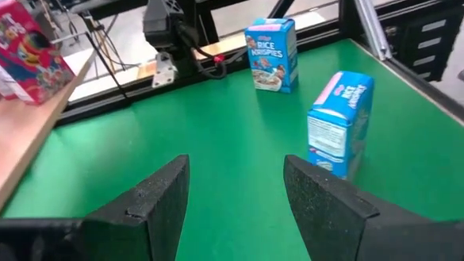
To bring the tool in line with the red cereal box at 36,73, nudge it left.
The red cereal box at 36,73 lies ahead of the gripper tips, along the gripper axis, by 26.2 centimetres.
